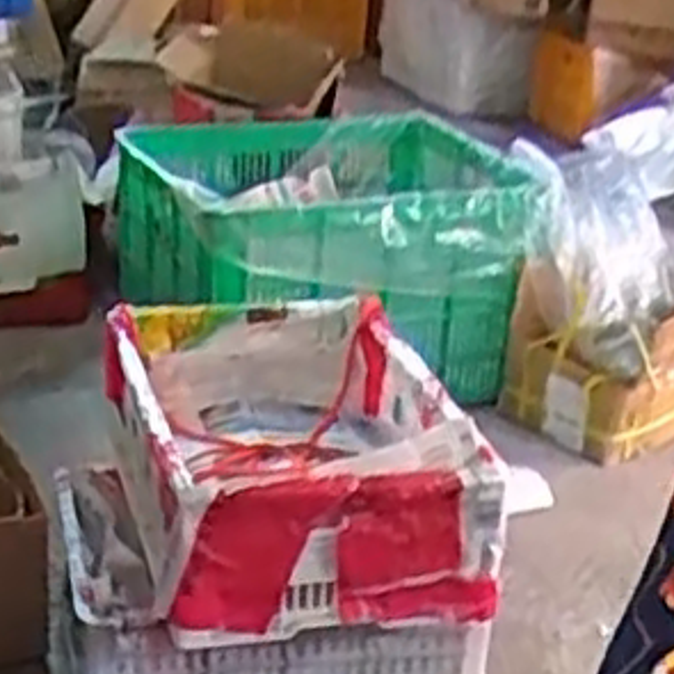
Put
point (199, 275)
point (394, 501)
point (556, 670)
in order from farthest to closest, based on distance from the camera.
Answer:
point (199, 275)
point (556, 670)
point (394, 501)

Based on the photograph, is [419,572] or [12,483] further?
[12,483]

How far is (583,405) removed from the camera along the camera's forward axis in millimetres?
2130

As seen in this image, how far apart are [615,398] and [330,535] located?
912mm

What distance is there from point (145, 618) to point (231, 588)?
12.8 cm

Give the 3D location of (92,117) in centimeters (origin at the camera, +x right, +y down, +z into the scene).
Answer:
(-46.6, -41.5, 263.2)

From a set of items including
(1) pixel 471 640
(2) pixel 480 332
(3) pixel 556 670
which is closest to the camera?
(1) pixel 471 640

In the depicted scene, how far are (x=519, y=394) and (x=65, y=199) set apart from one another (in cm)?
94.8

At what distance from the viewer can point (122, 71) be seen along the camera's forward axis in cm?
270.8

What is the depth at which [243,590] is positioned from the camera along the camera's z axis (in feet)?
4.265

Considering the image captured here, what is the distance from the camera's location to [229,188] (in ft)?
7.397

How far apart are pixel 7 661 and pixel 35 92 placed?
4.957 ft

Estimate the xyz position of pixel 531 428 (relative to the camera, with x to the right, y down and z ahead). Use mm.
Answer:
(320, 151, 2255)

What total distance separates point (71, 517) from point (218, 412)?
21.5 cm

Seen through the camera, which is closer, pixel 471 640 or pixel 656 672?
pixel 656 672

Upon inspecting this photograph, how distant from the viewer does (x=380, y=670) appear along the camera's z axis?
4.810 ft

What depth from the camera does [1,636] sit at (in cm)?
152.7

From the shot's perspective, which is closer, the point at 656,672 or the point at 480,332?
the point at 656,672

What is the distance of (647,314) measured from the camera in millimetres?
2094

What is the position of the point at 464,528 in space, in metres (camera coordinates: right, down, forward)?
(0.126, 0.188, 1.332)

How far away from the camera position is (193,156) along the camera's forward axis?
225.2cm

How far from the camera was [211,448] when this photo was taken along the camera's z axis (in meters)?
1.521

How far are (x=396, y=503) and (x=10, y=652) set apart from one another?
0.539 meters
